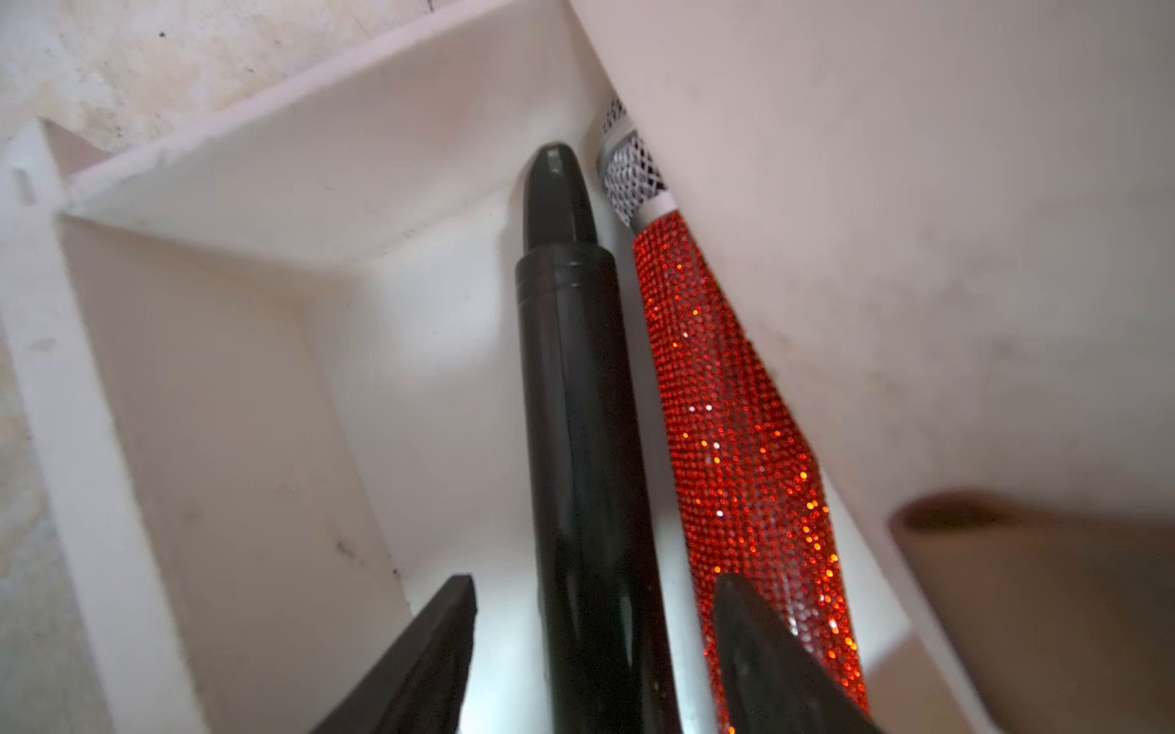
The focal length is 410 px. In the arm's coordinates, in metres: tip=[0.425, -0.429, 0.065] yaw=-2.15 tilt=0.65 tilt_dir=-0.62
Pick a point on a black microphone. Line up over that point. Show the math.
Black microphone: pixel (571, 381)
Where the gripper would land: (594, 586)
Gap right in the picture ≈ -0.006 m
Gap up in the picture ≈ 0.047 m
Picture right, in the arm's axes = (cos(yaw), sin(yaw)) = (cos(-2.15), sin(-2.15)) = (-0.547, -0.837)
Picture up, in the arm's axes = (-sin(yaw), cos(yaw)) = (0.837, -0.547)
Move = gap right × picture right + gap up × picture up = -0.006 × (-0.547, -0.837) + 0.047 × (0.837, -0.547) = (0.043, -0.021) m
Goal = tip + move = (0.425, -0.429) + (0.043, -0.021) = (0.468, -0.450) m
Distance to move = √(0.043² + (-0.021)²) = 0.048 m
Lined up before the move (within 0.02 m)? 0.048 ≥ 0.02, so no
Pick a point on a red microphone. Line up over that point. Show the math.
Red microphone: pixel (717, 393)
Where the gripper would land: (594, 586)
Gap right in the picture ≈ 0.030 m
Gap up in the picture ≈ 0.044 m
Picture right, in the arm's axes = (cos(yaw), sin(yaw)) = (cos(-2.15), sin(-2.15)) = (-0.547, -0.837)
Picture up, in the arm's axes = (-sin(yaw), cos(yaw)) = (0.837, -0.547)
Move = gap right × picture right + gap up × picture up = 0.030 × (-0.547, -0.837) + 0.044 × (0.837, -0.547) = (0.020, -0.049) m
Goal = tip + move = (0.425, -0.429) + (0.020, -0.049) = (0.445, -0.478) m
Distance to move = √(0.020² + (-0.049)²) = 0.053 m
Lined up before the move (within 0.02 m)? 0.053 ≥ 0.02, so no
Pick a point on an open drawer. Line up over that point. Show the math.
Open drawer: pixel (254, 191)
Where the gripper would land: (594, 586)
Gap right in the picture ≈ -0.079 m
Gap up in the picture ≈ 0.087 m
Picture right, in the arm's axes = (cos(yaw), sin(yaw)) = (cos(-2.15), sin(-2.15)) = (-0.547, -0.837)
Picture up, in the arm's axes = (-sin(yaw), cos(yaw)) = (0.837, -0.547)
Move = gap right × picture right + gap up × picture up = -0.079 × (-0.547, -0.837) + 0.087 × (0.837, -0.547) = (0.116, 0.019) m
Goal = tip + move = (0.425, -0.429) + (0.116, 0.019) = (0.541, -0.410) m
Distance to move = √(0.116² + 0.019²) = 0.118 m
Lined up before the move (within 0.02 m)? 0.118 ≥ 0.02, so no
